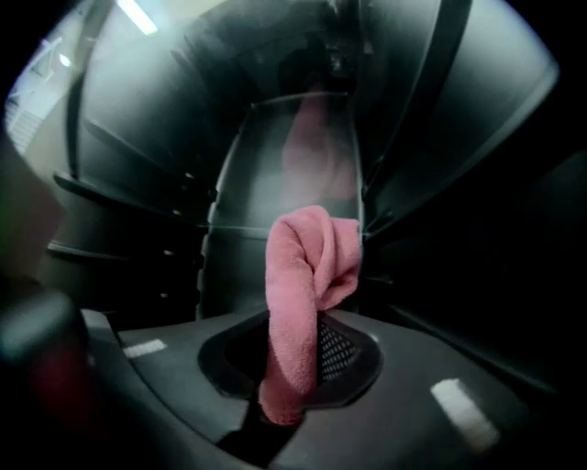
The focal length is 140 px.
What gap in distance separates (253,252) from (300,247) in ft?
0.52

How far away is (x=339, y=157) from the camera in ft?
0.74

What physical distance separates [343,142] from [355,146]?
2.5 centimetres

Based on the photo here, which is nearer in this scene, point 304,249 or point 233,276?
point 304,249

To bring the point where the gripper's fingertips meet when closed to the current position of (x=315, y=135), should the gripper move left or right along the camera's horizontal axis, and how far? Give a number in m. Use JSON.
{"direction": "right", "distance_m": 0.051}

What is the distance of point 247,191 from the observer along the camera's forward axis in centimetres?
25.3

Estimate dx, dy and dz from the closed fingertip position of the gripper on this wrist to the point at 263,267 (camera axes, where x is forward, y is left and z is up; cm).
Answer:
(11.1, 4.3, 0.2)

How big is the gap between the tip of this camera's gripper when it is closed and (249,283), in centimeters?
13.4

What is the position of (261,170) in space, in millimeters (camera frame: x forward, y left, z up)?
(256, 66, 130)

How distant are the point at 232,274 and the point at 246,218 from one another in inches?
4.03

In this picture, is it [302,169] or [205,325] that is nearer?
[205,325]

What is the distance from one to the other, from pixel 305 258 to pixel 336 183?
0.18m

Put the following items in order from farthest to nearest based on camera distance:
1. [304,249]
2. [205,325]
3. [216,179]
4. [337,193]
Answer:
[216,179] → [337,193] → [304,249] → [205,325]

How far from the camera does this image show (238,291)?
8.60 inches

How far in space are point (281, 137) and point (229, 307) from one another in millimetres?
358

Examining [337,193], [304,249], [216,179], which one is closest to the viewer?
[304,249]

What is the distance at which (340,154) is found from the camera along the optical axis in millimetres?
227

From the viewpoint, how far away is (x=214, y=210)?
25.9 cm

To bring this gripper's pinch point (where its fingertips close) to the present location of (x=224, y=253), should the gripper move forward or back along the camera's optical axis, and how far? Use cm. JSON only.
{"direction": "forward", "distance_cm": 13.0}

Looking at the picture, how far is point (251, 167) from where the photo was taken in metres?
0.26

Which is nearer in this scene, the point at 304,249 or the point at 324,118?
the point at 304,249

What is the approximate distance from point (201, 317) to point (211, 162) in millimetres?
317

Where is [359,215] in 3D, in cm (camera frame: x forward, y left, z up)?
(19.8, -9.9, 3.1)

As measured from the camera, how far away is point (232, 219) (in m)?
0.25

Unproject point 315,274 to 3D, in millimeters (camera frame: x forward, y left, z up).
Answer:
(87, -14, -25)

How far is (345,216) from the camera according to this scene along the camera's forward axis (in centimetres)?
20.4

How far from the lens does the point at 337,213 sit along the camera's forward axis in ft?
0.68
